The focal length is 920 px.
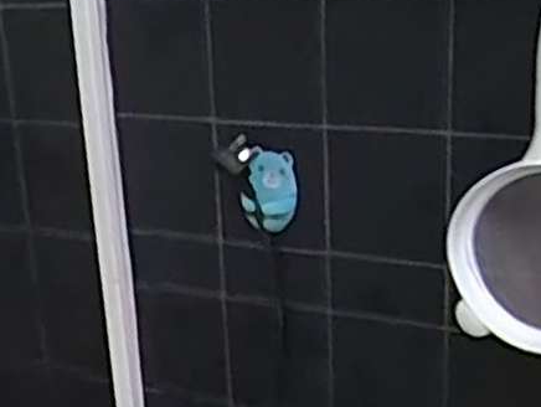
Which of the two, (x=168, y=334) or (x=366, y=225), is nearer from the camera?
(x=366, y=225)

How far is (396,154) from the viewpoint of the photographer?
76.1cm

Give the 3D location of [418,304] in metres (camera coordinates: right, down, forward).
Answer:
(0.128, 0.087, 0.783)

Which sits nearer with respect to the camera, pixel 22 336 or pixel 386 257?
pixel 386 257

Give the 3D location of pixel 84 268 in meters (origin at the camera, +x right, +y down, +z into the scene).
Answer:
(-0.186, 0.066, 0.936)

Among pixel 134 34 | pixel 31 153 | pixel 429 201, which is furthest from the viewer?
pixel 31 153

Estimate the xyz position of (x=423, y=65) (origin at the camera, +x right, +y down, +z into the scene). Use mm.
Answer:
(122, -110, 730)

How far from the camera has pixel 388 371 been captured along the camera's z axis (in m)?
0.818

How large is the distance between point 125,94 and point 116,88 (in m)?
0.011

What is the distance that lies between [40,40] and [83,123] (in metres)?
0.091

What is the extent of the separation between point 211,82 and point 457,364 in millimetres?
328

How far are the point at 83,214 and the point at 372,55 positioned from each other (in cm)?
33.9

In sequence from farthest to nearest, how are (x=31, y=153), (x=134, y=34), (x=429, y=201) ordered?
(x=31, y=153) → (x=134, y=34) → (x=429, y=201)

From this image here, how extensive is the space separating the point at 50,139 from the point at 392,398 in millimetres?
416

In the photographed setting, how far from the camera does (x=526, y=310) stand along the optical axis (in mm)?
594

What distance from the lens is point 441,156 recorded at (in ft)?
2.424

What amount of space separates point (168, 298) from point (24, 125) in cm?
22.5

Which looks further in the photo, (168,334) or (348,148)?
(168,334)

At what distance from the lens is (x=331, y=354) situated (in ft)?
2.753

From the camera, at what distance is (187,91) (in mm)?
842

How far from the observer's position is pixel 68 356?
99.0cm

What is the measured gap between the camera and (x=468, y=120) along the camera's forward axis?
2.324 feet

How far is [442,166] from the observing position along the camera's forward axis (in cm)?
74.2
